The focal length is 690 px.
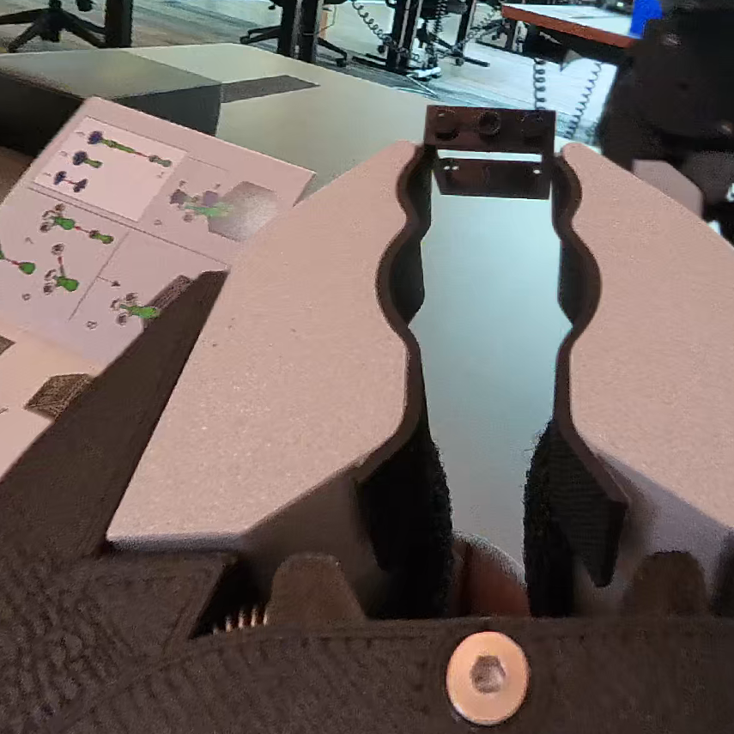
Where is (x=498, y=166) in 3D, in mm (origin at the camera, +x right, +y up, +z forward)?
(25, 39, 125)

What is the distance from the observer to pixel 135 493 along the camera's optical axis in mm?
76

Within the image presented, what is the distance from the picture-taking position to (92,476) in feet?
0.257

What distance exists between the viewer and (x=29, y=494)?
78 millimetres

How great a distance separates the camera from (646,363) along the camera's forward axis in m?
0.077

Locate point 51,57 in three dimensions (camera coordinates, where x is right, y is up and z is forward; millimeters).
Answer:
(-213, 218, 484)

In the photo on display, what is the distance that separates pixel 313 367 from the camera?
84 millimetres

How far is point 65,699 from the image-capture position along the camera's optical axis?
6.4 cm

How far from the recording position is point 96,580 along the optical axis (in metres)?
0.071

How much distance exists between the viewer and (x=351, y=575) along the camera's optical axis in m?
0.081

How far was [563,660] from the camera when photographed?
0.055m
